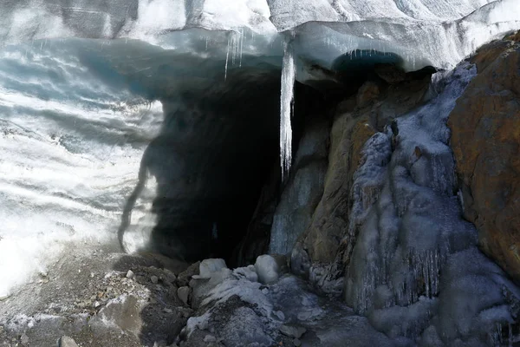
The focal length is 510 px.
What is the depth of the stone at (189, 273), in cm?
617.8
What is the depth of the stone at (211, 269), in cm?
606.2
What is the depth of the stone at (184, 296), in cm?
563.7
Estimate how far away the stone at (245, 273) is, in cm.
563.7
